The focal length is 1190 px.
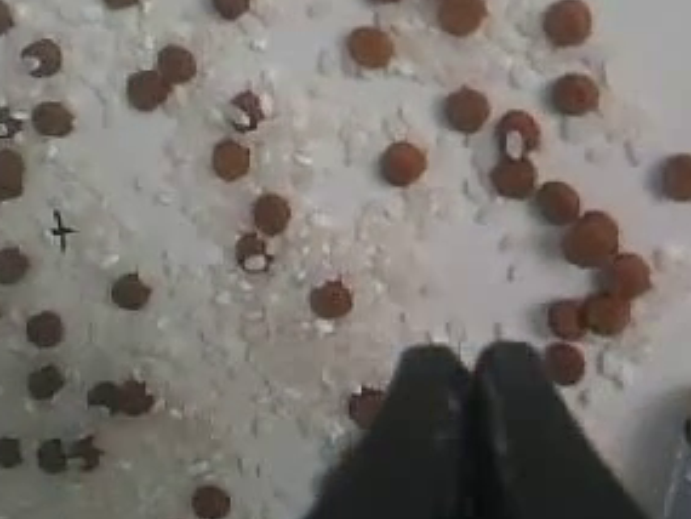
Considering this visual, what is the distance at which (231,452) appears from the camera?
0.867 ft

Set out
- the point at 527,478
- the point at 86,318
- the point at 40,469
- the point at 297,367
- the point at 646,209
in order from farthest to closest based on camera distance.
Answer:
the point at 40,469, the point at 86,318, the point at 297,367, the point at 646,209, the point at 527,478

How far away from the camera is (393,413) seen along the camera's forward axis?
104 mm

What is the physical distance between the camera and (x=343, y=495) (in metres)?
0.091

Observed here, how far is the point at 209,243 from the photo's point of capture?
24.5cm

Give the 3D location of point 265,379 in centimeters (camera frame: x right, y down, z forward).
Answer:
(-1.6, 2.4, 25.2)

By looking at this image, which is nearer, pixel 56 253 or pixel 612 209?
pixel 612 209

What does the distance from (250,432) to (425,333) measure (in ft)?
0.163

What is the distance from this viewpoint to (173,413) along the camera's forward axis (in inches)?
10.50

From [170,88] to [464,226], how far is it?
6.4 centimetres

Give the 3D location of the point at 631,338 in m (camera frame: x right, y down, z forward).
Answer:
(0.051, 0.014, 0.212)

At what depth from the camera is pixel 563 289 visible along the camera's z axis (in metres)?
0.214

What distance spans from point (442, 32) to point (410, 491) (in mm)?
127

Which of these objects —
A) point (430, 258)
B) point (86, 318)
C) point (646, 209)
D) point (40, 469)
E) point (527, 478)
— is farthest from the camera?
point (40, 469)

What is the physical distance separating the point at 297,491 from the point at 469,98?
9.8 centimetres

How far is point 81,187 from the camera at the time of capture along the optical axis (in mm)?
254

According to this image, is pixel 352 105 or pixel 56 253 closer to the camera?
pixel 352 105

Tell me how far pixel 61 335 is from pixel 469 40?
0.120m

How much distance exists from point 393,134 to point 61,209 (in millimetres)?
81

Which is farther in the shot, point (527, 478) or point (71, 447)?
point (71, 447)

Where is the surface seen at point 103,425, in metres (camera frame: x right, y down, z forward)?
(-0.052, 0.035, 0.277)

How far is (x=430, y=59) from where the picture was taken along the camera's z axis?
0.208 meters

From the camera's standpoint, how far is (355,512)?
8.9 centimetres
